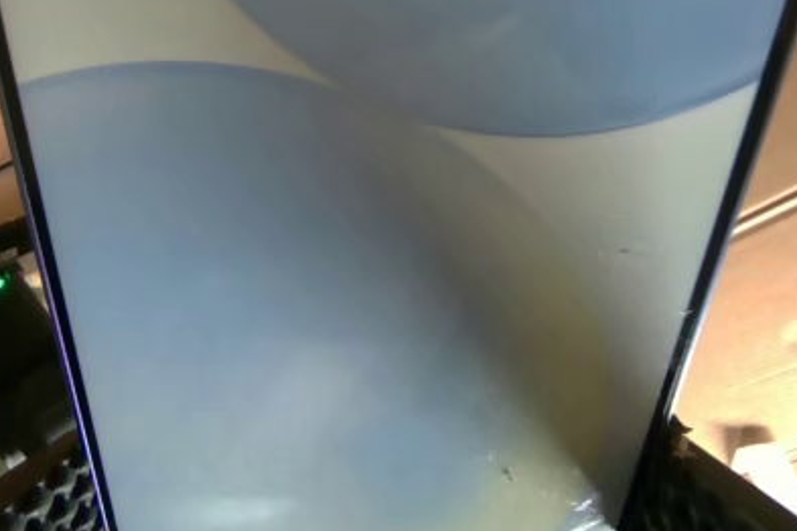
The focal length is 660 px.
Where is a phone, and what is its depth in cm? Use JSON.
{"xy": [386, 96], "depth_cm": 6.5}
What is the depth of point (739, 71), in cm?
6.3
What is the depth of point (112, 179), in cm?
6.9
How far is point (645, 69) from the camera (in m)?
0.063
